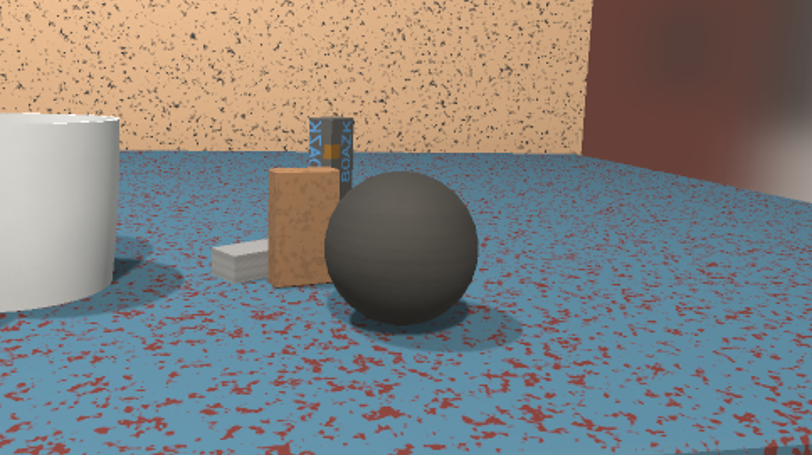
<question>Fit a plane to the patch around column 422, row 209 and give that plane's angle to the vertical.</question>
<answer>41 deg</answer>
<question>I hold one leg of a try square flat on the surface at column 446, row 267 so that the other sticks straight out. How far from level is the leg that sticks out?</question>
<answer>1 deg</answer>
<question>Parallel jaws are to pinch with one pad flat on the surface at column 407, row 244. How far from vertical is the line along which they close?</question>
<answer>75 deg</answer>
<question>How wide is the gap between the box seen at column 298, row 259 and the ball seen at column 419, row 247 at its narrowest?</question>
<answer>2.5cm</answer>
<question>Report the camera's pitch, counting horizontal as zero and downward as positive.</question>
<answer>12 deg</answer>
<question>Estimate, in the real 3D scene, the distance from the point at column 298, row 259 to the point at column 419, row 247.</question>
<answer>8.4cm</answer>
